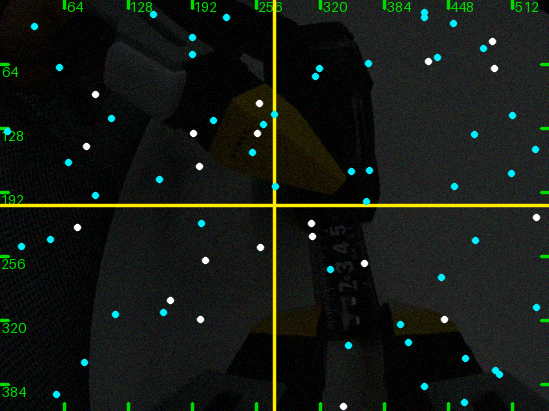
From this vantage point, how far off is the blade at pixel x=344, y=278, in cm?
Approximately 12.4 cm.

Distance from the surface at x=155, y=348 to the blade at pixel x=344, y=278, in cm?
Approximately 10.8 cm.

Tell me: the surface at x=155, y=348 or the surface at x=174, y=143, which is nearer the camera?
The surface at x=155, y=348.

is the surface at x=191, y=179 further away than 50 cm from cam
No.

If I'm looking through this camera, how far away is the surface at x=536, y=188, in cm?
Approximately 12.9 cm.

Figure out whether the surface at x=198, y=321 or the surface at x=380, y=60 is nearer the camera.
The surface at x=198, y=321.

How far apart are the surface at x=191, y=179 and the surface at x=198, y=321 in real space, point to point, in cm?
Approximately 9.7 cm.

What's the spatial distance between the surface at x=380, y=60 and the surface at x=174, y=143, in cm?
Approximately 19.1 cm.

